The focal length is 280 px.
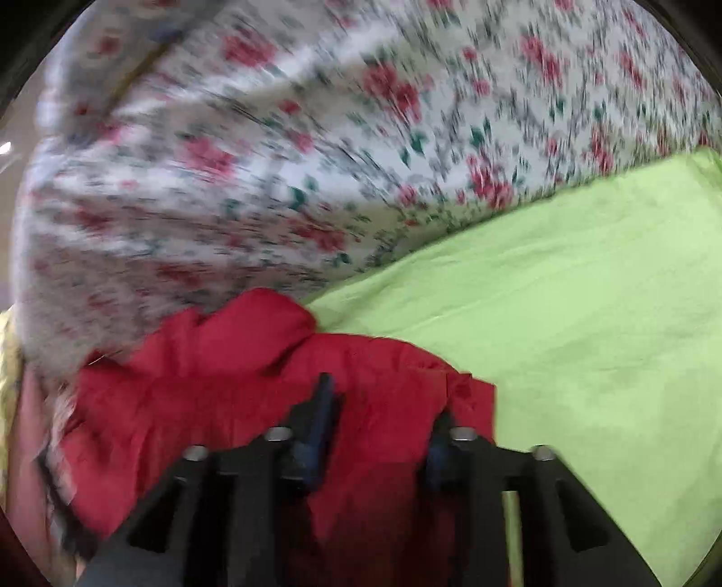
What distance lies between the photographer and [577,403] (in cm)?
12.6

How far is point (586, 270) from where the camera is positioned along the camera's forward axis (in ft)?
0.51

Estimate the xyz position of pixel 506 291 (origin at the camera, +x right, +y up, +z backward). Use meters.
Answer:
(0.101, 0.013, -0.182)

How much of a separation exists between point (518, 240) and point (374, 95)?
0.507 ft

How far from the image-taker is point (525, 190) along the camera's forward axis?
18.8 cm

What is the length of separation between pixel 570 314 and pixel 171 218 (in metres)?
0.31

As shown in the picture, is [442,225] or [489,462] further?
[442,225]

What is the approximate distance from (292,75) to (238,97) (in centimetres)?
4.1

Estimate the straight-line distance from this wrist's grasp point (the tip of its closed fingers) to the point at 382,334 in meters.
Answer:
0.09

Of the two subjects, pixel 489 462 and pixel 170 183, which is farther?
pixel 170 183

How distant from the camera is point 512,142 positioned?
170mm

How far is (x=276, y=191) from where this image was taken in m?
0.18

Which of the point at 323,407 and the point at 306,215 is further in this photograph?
the point at 306,215

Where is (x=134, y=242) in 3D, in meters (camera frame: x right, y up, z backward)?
(-0.207, 0.060, -0.180)

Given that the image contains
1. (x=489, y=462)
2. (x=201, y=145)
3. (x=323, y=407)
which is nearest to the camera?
(x=489, y=462)

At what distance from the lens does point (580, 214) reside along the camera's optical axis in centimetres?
17.4

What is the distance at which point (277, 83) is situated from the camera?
0.14 metres

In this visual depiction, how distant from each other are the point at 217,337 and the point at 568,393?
0.822 ft

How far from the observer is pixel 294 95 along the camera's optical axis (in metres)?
0.15

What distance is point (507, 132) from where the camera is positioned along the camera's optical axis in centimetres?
16.6

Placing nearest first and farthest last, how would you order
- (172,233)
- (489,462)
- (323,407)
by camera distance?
(489,462), (323,407), (172,233)

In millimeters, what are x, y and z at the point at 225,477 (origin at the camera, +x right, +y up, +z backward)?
(-40, -47, -61)

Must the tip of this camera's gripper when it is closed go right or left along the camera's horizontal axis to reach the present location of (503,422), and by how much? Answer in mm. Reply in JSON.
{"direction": "right", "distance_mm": 83}

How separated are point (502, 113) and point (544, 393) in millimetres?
205

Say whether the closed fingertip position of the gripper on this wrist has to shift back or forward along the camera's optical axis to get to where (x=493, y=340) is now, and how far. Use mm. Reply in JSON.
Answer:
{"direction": "forward", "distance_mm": 43}

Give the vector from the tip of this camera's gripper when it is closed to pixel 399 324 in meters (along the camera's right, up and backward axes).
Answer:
(0.024, 0.025, -0.083)

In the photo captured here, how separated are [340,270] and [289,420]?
0.18m
